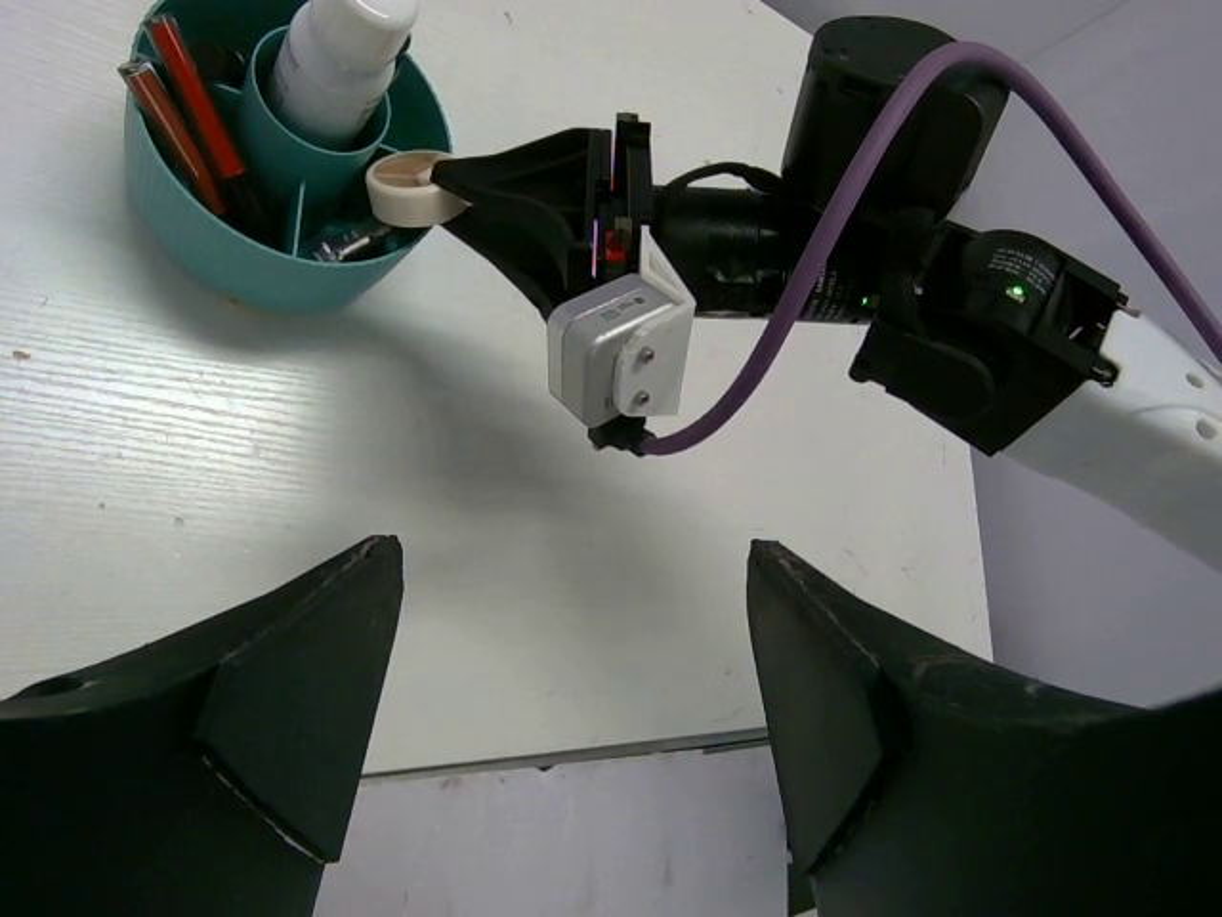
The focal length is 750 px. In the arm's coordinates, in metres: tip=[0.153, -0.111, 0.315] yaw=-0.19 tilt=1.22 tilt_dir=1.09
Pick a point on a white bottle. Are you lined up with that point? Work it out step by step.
White bottle: at (333, 75)
Where the gripper would land if lowered straight down: (233, 606)
Error right in the picture ≈ -0.015 m, after correcting for the viewing angle (in raw pixels, the point is right of the landing spot)
Error up in the picture ≈ 0.211 m
Picture right, in the arm's axes = (cos(yaw), sin(yaw)) = (cos(-0.19), sin(-0.19)) = (0.982, -0.189)
Picture up, in the arm's axes = (-sin(yaw), cos(yaw)) = (0.189, 0.982)
Move = error right × picture right + error up × picture up = -0.015 × (0.982, -0.189) + 0.211 × (0.189, 0.982) = (0.025, 0.210) m
Target = tip + move = (0.153, -0.111) + (0.025, 0.210) = (0.178, 0.099) m
Length of the move = √(0.025² + 0.210²) = 0.211 m
Lined up (within 0.02 m)? 0.211 ≥ 0.02, so no
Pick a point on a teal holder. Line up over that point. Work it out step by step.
Teal holder: at (312, 182)
Where the gripper would land if lowered straight down: (233, 606)
Error right in the picture ≈ -0.006 m, after correcting for the viewing angle (in raw pixels, the point is right of the landing spot)
Error up in the picture ≈ 0.193 m
Picture right, in the arm's axes = (cos(yaw), sin(yaw)) = (cos(-0.19), sin(-0.19)) = (0.982, -0.189)
Picture up, in the arm's axes = (-sin(yaw), cos(yaw)) = (0.189, 0.982)
Move = error right × picture right + error up × picture up = -0.006 × (0.982, -0.189) + 0.193 × (0.189, 0.982) = (0.031, 0.191) m
Target = tip + move = (0.153, -0.111) + (0.031, 0.191) = (0.184, 0.080) m
Length of the move = √(0.031² + 0.191²) = 0.193 m
Lined up to begin with (within 0.02 m)? 0.193 ≥ 0.02, so no
